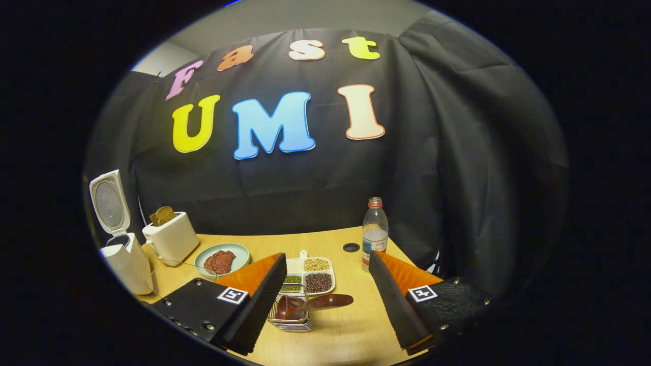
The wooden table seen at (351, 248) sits 18.8 inches from the camera.
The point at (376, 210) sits 13.5 inches from the camera.
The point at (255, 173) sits 24.6 inches from the camera.
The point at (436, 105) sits 22.1 inches from the camera.
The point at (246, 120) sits 23.1 inches from the camera.
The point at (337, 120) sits 24.8 inches from the camera.
